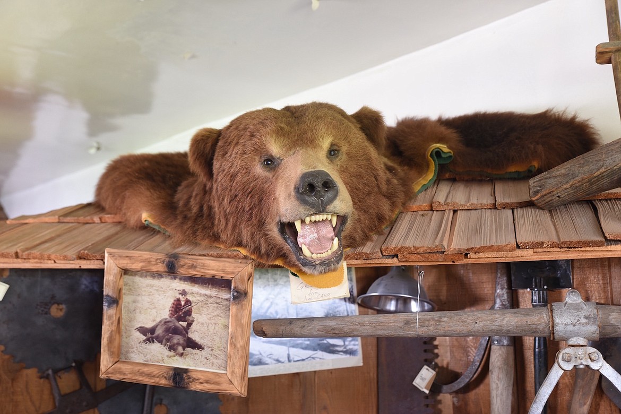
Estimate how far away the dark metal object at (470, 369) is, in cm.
177.1
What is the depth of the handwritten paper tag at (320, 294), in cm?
146.8
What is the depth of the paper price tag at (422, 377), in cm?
185.9
